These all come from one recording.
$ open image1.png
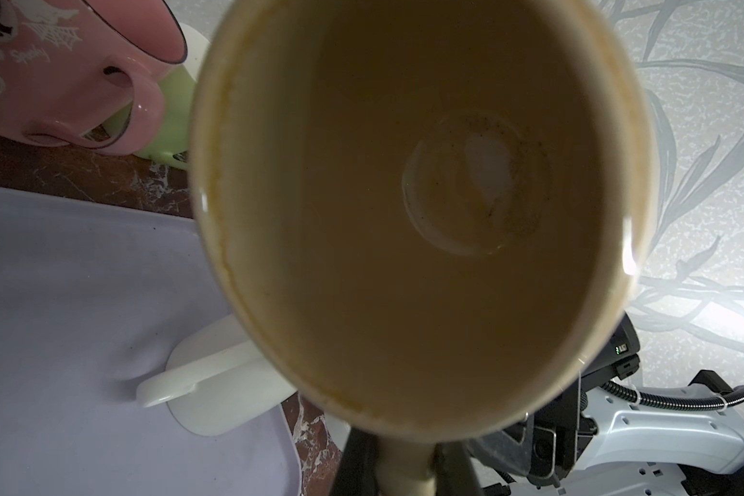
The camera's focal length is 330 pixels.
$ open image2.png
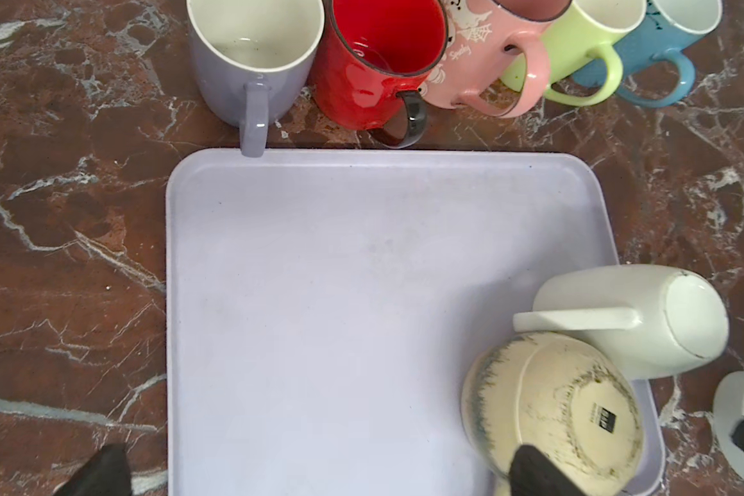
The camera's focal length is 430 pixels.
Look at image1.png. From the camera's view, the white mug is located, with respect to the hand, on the left.
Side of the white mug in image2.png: right.
